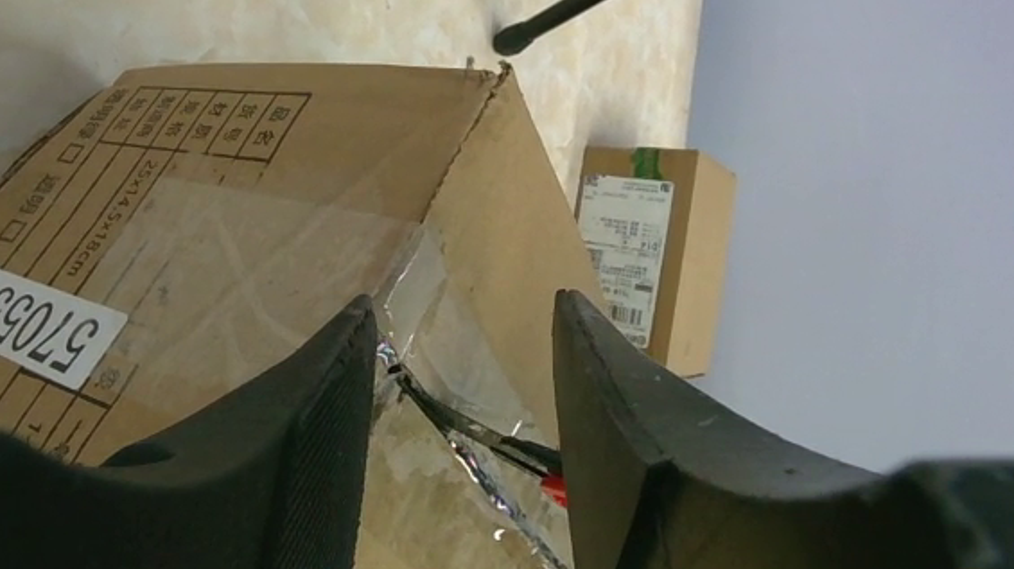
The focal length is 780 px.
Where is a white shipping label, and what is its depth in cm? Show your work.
Pixel: (47, 329)
Endpoints: (14, 361), (47, 285)
Apparent size = sqrt((47 - 14)^2 + (361 - 285)^2) = 83 px
Actual size: about 2.2 cm
Distance from the camera = focal length * actual size / apparent size = 780 * 2.2 / 83 = 20.7 cm
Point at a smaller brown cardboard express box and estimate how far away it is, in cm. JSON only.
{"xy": [243, 191], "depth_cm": 19.8}
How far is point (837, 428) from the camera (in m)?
0.817
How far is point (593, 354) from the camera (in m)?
0.110
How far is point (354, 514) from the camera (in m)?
0.117
